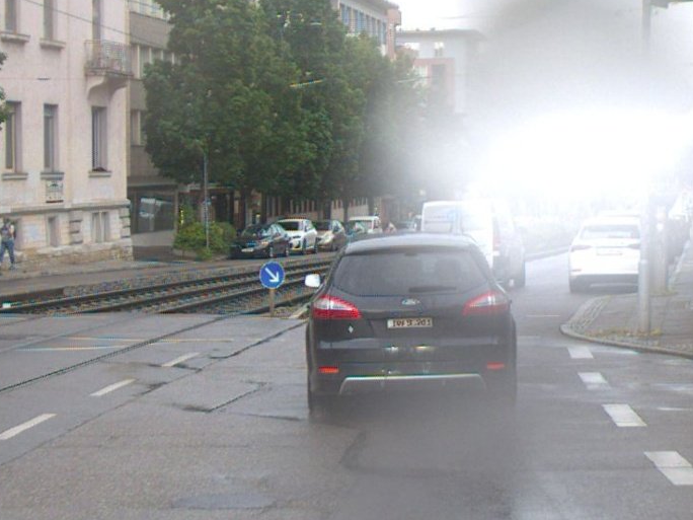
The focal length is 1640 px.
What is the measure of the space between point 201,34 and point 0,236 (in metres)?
19.6

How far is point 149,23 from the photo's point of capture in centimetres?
7565

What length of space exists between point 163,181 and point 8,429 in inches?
2621

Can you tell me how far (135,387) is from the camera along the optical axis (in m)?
16.2

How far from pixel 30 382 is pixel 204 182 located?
178ft

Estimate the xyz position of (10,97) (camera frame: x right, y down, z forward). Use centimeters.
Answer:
(-1073, -496, 5264)

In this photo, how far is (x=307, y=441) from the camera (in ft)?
40.1

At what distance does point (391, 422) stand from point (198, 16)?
58.0 m

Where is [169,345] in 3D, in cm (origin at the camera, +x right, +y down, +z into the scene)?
(-230, 105, 2149)

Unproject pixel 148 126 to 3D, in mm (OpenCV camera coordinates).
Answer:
(-8641, -5577, 71616)

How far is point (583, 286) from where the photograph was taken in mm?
32776

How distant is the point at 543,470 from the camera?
10.9 m

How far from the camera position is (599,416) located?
1358 centimetres

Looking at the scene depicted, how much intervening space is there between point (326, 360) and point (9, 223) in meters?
39.6

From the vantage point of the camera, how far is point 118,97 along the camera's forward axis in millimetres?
61878

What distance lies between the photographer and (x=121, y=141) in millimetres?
62212

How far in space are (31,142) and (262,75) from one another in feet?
75.5

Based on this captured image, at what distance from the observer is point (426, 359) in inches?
511
